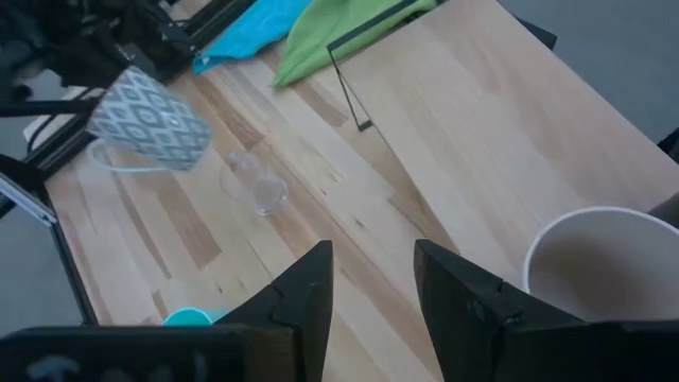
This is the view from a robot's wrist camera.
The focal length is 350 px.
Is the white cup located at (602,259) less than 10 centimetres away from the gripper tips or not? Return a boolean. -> False
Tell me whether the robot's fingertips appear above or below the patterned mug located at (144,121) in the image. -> Below.
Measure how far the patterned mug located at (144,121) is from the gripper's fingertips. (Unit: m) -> 0.325 metres.
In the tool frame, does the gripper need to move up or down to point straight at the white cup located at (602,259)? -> Down.
